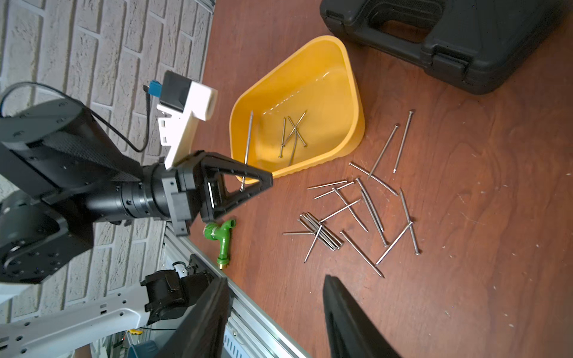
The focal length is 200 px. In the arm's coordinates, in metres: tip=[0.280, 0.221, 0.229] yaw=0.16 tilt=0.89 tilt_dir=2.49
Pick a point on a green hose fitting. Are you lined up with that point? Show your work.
Green hose fitting: at (215, 233)
Where the gripper would land if lowered straight down: (387, 237)
Error right in the picture ≈ -0.352 m
Error up in the picture ≈ -0.024 m
Picture right, in the arm's axes = (cos(yaw), sin(yaw)) = (cos(0.16), sin(0.16)) = (0.987, 0.159)
Picture up, in the arm's axes = (-sin(yaw), cos(yaw)) = (-0.159, 0.987)
Move = error right × picture right + error up × picture up = -0.352 × (0.987, 0.159) + (-0.024) × (-0.159, 0.987) = (-0.344, -0.080) m
Goal = tip + move = (0.280, 0.221) + (-0.344, -0.080) = (-0.064, 0.141) m
Length of the move = √((-0.344)² + (-0.080)²) = 0.353 m
Lined up (within 0.02 m)? 0.353 ≥ 0.02, so no
